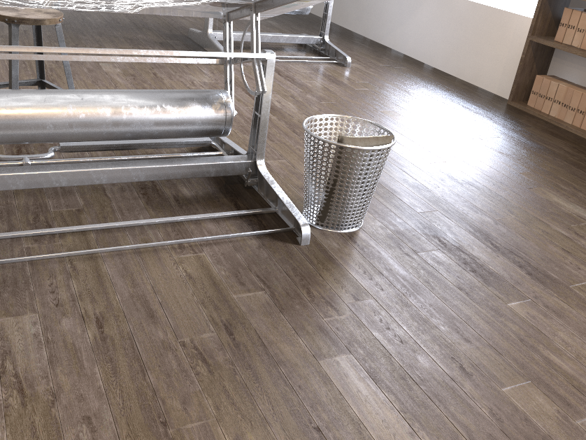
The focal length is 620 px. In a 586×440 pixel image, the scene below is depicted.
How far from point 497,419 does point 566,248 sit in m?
1.17

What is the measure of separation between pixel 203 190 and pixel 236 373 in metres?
1.08

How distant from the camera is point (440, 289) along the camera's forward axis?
6.91 feet

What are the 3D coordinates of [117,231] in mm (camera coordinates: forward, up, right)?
(2134, -41, -605)

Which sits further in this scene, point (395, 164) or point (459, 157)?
point (459, 157)

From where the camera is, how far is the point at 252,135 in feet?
8.34

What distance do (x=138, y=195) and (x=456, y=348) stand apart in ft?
4.30

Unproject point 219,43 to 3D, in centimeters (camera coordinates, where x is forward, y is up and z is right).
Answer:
(455, 131, -55)

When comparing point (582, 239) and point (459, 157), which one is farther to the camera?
point (459, 157)

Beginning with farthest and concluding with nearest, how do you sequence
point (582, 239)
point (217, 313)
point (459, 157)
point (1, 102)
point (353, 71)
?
point (353, 71)
point (459, 157)
point (582, 239)
point (1, 102)
point (217, 313)

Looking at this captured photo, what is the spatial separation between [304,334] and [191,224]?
693 mm

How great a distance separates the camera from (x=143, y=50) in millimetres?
2078

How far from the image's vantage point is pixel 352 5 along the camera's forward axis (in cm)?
635

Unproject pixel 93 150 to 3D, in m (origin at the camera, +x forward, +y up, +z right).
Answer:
(2.61, 0.29, -0.85)

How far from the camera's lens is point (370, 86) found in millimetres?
4425

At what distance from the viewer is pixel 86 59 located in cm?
234

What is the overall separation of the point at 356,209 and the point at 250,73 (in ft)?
7.42

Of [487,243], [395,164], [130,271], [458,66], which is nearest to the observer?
[130,271]

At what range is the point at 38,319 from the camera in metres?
1.67

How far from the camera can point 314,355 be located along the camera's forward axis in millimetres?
1701

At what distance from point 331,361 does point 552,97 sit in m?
3.34

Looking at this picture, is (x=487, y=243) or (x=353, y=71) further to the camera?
(x=353, y=71)

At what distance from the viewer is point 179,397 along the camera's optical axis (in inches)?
58.9
